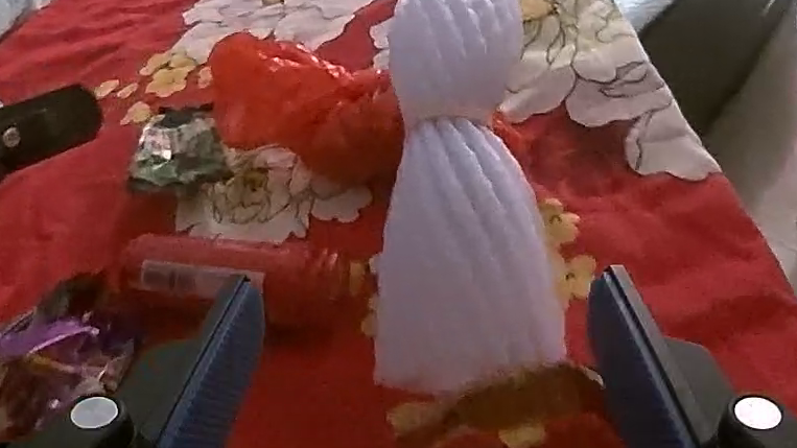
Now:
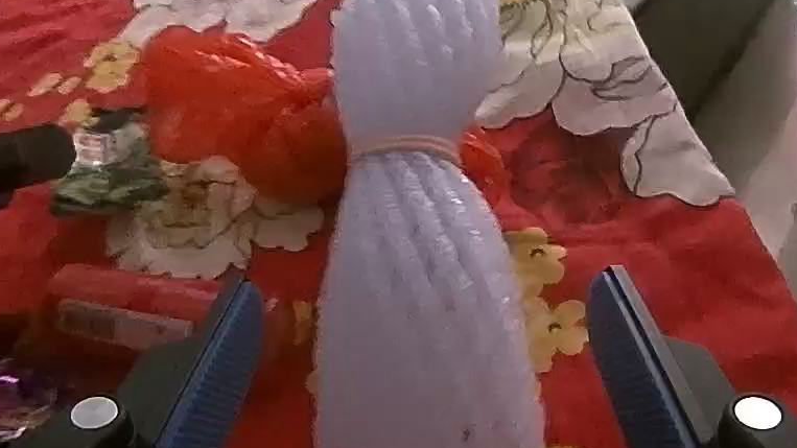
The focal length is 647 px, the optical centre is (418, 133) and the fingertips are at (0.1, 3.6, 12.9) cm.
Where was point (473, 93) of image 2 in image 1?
[501, 87]
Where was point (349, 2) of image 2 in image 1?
[400, 7]
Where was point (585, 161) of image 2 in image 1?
[593, 147]
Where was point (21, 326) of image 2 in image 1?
[100, 286]
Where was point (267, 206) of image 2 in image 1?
[321, 186]
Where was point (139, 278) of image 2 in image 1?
[212, 243]
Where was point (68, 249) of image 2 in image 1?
[140, 223]
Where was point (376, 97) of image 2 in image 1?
[426, 81]
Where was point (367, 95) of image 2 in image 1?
[419, 80]
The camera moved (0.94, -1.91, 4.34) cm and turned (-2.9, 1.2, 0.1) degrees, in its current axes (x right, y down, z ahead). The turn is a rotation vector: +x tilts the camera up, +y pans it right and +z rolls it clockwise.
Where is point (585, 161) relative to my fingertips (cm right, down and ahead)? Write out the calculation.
Match in image 1: (593, 147)
Lens distortion: small
Without the rotation = (593, 147) rotated by (2.9, -1.2, -0.1) degrees = (579, 114)
Disparity in y = 114 - 161 = -47 px
Pixels from centre = 114 - 133 = -19 px
Depth = (focal length × move down - pixels from centre × move ahead) / disparity = (647 × (-1.91) - (-19) × 4.34) / (-47) = (-1235.77 - (-82.46)) / (-47) = -1153.31 / (-47) = 24.5 cm
Right of the camera = (x - centre x) × depth / focal length = (585 - 418) × 24.5 / 647 = 6.3 cm
Down from the camera = (y - centre y) × depth / focal length = (161 - 133) × 24.5 / 647 = 1.1 cm
From the fingertips = (right, down, depth) - fingertips = (6.3, 1.1, 24.5) - (0.1, 3.6, 12.9) = (6.2, -2.5, 11.6) cm
Would the fingertips close on that exact spot? no
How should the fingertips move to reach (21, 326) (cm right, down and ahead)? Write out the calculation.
Match in image 1: (100, 286)
Lens distortion: too large to triangulate
Depth by eye ≈ 19.3 cm
Right of the camera ≈ -14.3 cm
Down from the camera ≈ 6.9 cm
From the fingertips = (right, down, depth) - fingertips = (-14.3, 6.9, 19.3) - (0.1, 3.6, 12.9) = (-14.4, 3.3, 6.4) cm
Would the fingertips close on that exact spot? no
